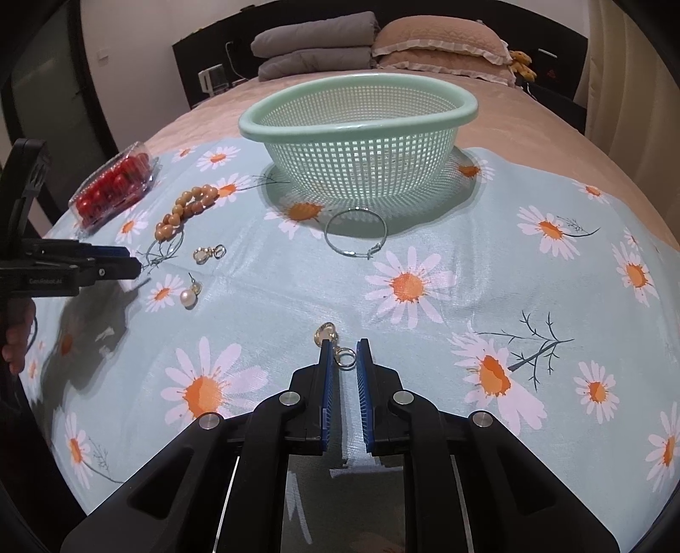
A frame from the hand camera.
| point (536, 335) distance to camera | 11.6 cm. |
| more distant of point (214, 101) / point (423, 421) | Point (214, 101). |
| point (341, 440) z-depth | 10.1 cm. |
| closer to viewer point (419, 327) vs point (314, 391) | Point (314, 391). |
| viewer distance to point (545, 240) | 15.0 cm. |
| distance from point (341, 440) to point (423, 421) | 5.1 cm. |
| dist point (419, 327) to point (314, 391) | 7.3 cm. |
